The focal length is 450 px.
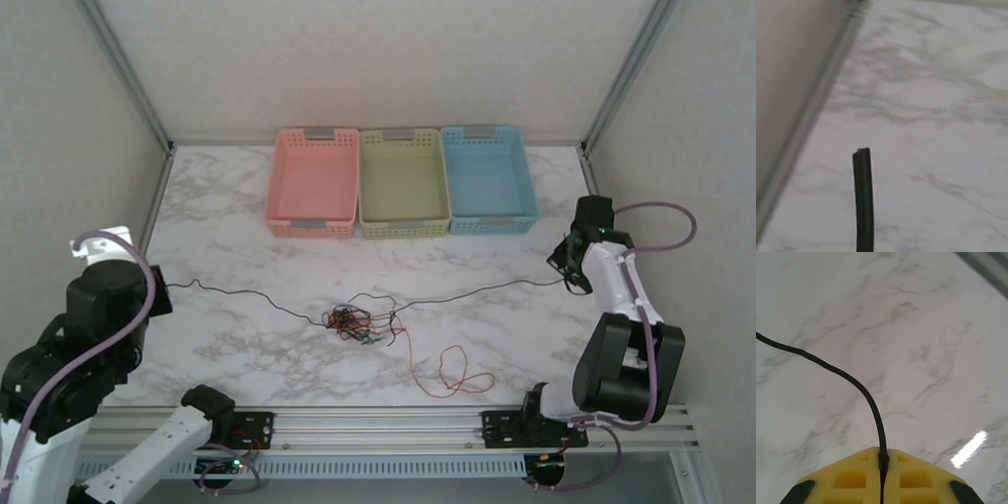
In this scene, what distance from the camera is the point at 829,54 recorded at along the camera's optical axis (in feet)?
2.28

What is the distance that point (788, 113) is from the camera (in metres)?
0.61

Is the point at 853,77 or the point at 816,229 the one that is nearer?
the point at 816,229

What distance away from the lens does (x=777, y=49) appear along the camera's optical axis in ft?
1.91

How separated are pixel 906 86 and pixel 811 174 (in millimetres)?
182

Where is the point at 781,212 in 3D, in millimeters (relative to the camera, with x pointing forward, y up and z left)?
(508, -100, 117)

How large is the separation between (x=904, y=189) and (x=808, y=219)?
0.12 meters

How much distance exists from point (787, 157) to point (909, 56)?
9.08 inches

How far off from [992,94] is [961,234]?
20.6 cm

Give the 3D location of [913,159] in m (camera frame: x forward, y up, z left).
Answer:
(0.543, -0.041, -0.037)

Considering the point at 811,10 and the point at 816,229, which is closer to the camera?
the point at 816,229

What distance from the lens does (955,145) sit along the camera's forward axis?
552mm

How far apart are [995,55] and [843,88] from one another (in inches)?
8.59

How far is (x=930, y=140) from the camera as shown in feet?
1.83

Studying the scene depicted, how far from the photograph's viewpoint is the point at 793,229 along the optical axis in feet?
1.62

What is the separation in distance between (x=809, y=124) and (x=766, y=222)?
148 millimetres

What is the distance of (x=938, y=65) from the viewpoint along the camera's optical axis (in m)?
0.64

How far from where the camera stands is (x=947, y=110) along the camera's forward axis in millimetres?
586

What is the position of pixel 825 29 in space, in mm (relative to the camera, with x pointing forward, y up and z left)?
(720, 153, 91)

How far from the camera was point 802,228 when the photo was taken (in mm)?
493
